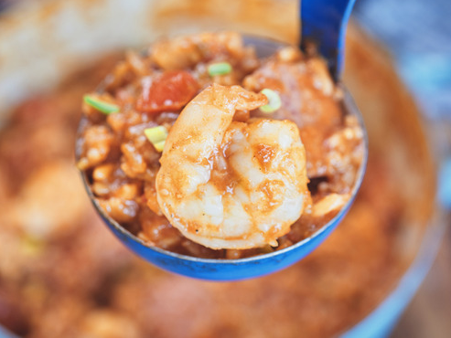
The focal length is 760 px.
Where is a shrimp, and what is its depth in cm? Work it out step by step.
Position in the image: (230, 172)
Endpoints: (205, 89), (256, 247)
Apparent span = sqrt((256 - 205)^2 + (247 - 89)^2) = 166 px
True span ≈ 4.9 cm
Depth = focal length * true span / apparent span = 760 * 4.9 / 166 = 22.4 cm
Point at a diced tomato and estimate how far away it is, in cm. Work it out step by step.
Position in the image: (167, 92)
Endpoints: (136, 105), (196, 80)
Apparent span = sqrt((196 - 136)^2 + (105 - 80)^2) = 65 px
True span ≈ 2.1 cm
Depth = focal length * true span / apparent span = 760 * 2.1 / 65 = 24.6 cm
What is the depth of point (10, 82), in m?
0.437
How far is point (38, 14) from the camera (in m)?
0.416
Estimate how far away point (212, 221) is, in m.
0.224
